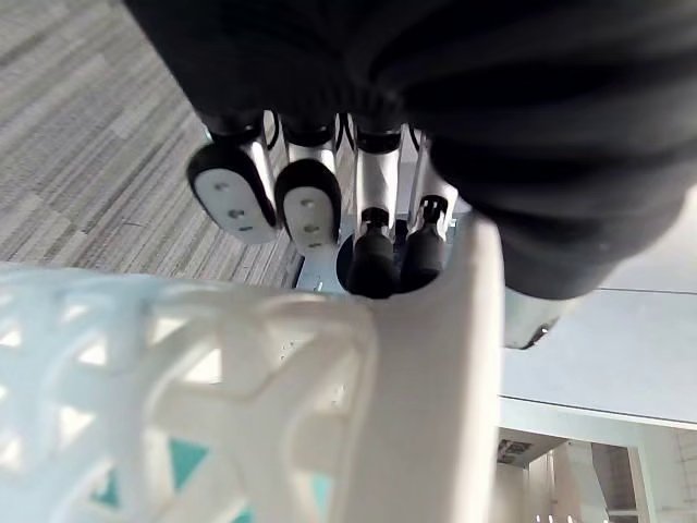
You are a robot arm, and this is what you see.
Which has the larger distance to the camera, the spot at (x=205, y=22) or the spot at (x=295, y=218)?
the spot at (x=295, y=218)
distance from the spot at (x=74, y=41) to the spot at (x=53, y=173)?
roughly 280 millimeters
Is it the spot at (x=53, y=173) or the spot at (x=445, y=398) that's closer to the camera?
the spot at (x=445, y=398)
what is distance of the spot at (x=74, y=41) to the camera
roughly 673 millimeters
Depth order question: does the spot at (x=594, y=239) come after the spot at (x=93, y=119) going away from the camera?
no
